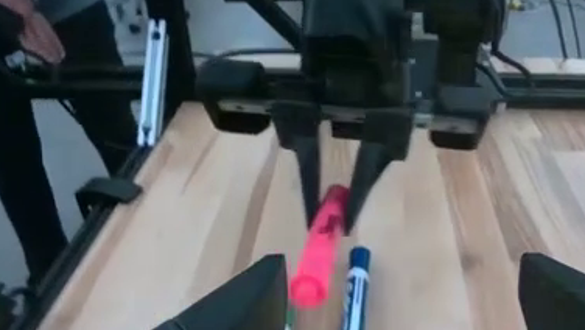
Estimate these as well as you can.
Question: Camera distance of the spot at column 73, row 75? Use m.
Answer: approximately 0.726 meters

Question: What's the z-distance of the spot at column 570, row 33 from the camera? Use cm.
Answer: approximately 306.7 centimeters

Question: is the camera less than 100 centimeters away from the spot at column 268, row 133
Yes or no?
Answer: yes

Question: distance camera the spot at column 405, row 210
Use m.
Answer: approximately 0.474 meters

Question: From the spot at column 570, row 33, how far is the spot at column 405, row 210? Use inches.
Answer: approximately 126.5 inches

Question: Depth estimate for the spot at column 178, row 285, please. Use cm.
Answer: approximately 41.3 centimeters

